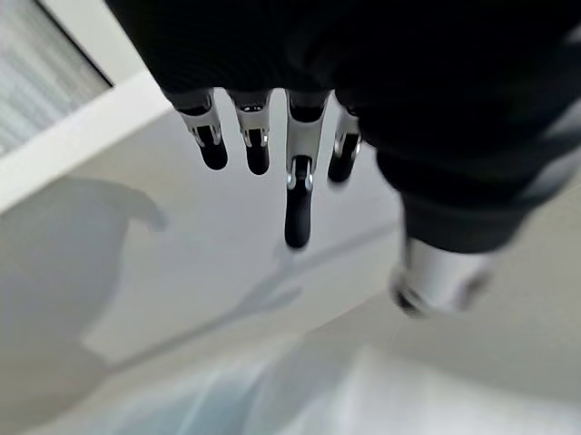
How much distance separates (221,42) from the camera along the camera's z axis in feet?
0.206

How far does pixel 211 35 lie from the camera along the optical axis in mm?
62

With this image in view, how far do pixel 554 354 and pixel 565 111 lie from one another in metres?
0.544

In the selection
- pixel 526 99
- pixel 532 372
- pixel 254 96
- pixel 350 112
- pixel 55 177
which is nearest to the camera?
pixel 526 99

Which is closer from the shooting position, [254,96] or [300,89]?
[300,89]

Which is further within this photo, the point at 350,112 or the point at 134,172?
the point at 134,172

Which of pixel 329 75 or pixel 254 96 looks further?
pixel 254 96

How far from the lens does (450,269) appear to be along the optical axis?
0.373 feet

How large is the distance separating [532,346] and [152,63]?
58.3cm

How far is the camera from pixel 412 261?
11.6 cm

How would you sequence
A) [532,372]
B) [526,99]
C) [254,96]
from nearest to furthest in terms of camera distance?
[526,99]
[254,96]
[532,372]

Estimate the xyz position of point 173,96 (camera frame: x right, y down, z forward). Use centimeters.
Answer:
(-4.2, -4.7, 9.7)

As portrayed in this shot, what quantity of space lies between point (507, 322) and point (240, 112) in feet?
1.753

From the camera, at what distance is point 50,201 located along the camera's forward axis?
200 millimetres

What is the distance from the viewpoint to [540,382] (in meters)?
0.412

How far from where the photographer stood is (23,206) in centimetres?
19.5

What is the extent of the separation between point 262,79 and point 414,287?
0.369ft

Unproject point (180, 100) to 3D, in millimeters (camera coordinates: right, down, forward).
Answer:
(-42, -49, 103)

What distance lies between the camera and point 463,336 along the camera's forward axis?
1.573ft

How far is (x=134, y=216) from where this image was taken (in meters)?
0.232

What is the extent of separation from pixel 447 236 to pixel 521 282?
1.707 feet

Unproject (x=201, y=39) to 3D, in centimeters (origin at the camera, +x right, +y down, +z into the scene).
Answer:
(-2.1, -4.3, 6.3)

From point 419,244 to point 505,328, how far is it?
0.493 metres
